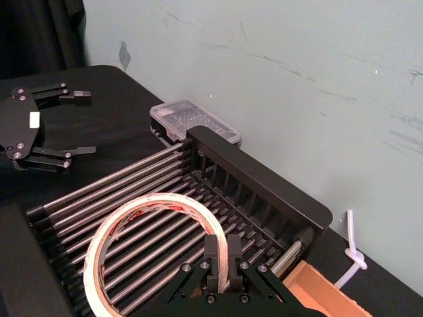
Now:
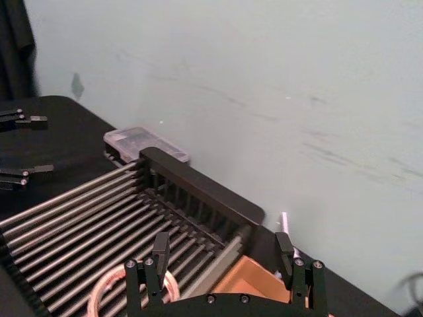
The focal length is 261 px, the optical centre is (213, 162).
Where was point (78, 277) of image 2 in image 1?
[122, 265]
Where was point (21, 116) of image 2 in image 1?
[64, 91]
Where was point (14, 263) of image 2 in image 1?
[62, 242]
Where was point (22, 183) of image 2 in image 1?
[65, 165]
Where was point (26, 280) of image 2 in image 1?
[71, 262]
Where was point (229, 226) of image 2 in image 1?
[285, 223]
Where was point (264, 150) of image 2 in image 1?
[332, 136]
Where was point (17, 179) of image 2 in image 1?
[60, 161]
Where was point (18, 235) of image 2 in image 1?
[65, 216]
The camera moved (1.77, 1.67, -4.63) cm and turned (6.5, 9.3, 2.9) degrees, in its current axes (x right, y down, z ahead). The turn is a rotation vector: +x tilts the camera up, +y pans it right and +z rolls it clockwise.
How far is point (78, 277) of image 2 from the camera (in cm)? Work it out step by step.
In image 1: (122, 265)
Lens distortion: small
Without the rotation = (122, 265) rotated by (-6.5, -9.3, -2.9) degrees = (71, 317)
Disparity in y = 317 - 277 = 40 px
Pixels from centre = 317 - 162 = 155 px
Depth = (focal length × move down - pixels from centre × move ahead) / disparity = (261 × 1.67 - 155 × (-4.63)) / 40 = (435.87 - (-717.65)) / 40 = 1153.52 / 40 = 28.8 cm
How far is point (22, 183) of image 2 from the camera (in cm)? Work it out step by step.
In image 1: (65, 165)
Lens distortion: small
Without the rotation = (65, 165) rotated by (-6.5, -9.3, -2.9) degrees = (2, 207)
Disparity in y = 207 - 183 = 24 px
Pixels from centre = 207 - 162 = 45 px
Depth = (focal length × move down - pixels from centre × move ahead) / disparity = (261 × 1.67 - 45 × (-4.63)) / 24 = (435.87 - (-208.35)) / 24 = 644.22 / 24 = 26.8 cm
